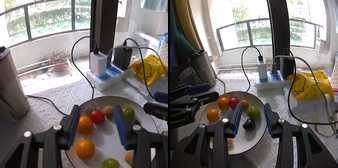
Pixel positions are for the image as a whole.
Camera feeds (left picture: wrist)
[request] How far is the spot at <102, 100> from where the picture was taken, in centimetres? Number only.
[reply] 22.0
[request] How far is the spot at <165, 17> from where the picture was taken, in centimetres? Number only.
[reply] 85.1
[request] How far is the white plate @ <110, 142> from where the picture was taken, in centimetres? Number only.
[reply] 16.8
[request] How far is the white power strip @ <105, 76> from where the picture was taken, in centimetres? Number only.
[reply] 28.0
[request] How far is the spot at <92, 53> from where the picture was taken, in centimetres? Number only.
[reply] 27.1
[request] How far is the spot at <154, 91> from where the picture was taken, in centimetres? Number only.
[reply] 25.5
